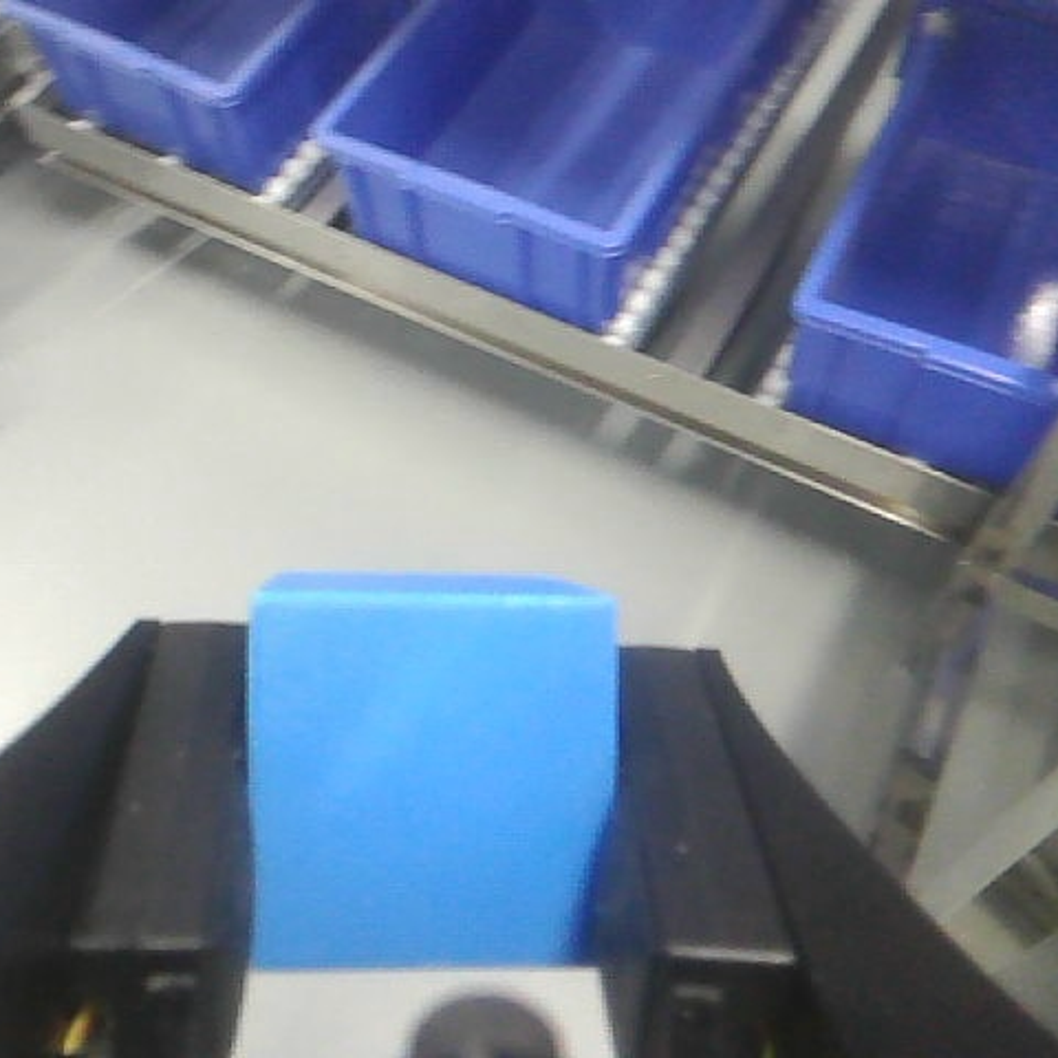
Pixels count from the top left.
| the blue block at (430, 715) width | 1.5 in |
